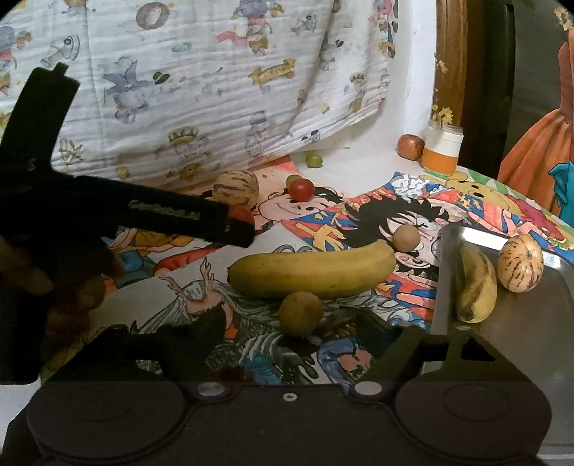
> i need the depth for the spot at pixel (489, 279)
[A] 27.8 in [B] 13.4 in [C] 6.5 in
[C]
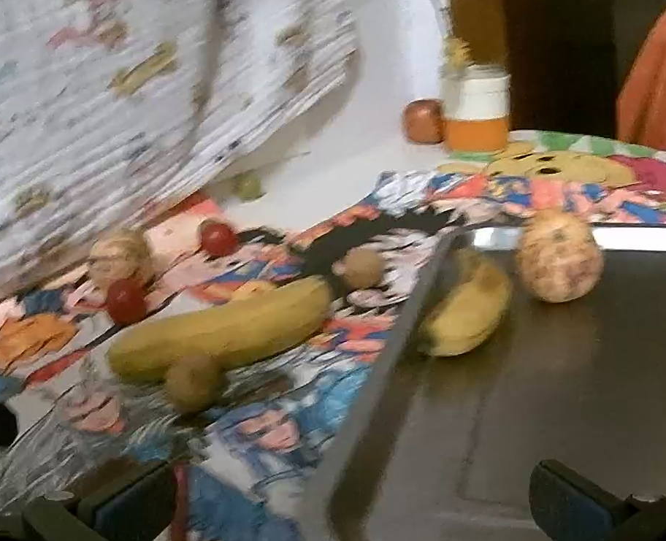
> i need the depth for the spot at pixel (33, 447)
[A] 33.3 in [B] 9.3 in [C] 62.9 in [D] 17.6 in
[B]
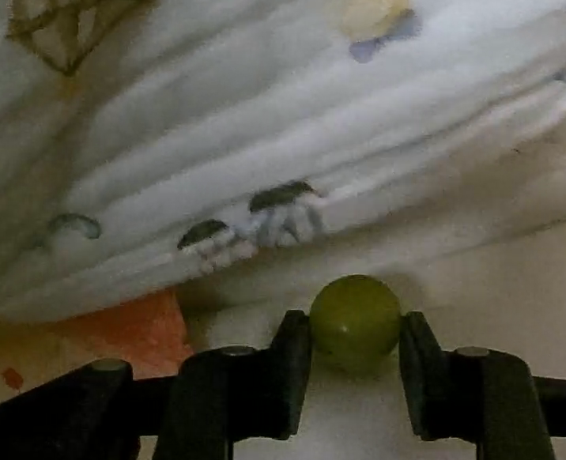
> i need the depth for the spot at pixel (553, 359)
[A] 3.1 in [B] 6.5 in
[B]
